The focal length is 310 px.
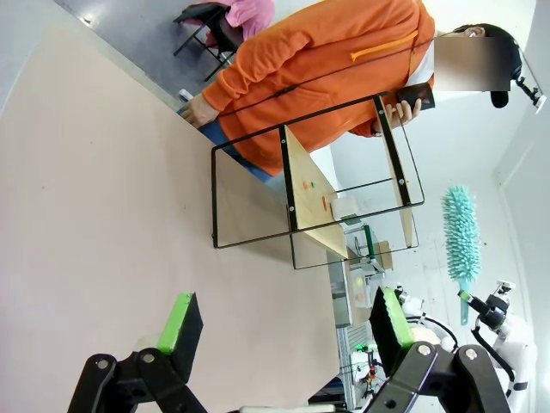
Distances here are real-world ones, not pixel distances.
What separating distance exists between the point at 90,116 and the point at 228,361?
42.9 cm

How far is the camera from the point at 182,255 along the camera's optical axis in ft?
1.49

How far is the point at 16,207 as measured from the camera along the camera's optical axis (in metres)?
0.22

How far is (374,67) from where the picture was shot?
2.070 ft

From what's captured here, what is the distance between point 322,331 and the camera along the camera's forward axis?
100.1cm

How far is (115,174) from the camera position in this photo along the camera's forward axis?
0.36 metres

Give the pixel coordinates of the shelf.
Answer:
(314, 184)

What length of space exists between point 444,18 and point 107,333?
2.93m

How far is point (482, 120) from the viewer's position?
2702mm

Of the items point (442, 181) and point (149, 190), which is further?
point (442, 181)

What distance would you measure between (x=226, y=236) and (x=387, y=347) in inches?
19.43

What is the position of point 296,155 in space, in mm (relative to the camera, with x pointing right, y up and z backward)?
(28, 124, -566)

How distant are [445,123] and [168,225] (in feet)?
10.51

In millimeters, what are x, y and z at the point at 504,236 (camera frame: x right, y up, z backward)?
(2865, -178, -3260)

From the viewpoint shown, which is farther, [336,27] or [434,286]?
[434,286]

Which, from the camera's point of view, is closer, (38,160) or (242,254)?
(38,160)

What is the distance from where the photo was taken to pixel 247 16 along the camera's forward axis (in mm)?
1894

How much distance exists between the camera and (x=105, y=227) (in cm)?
32.7
